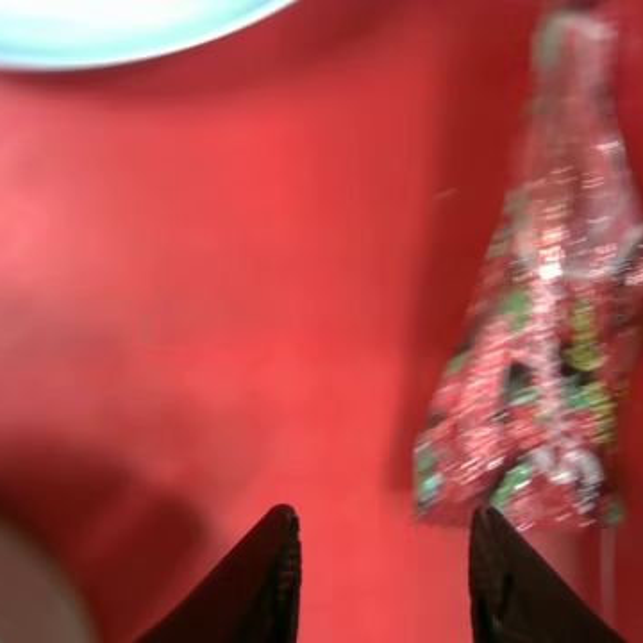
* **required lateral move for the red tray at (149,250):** left
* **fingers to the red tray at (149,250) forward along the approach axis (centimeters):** 6
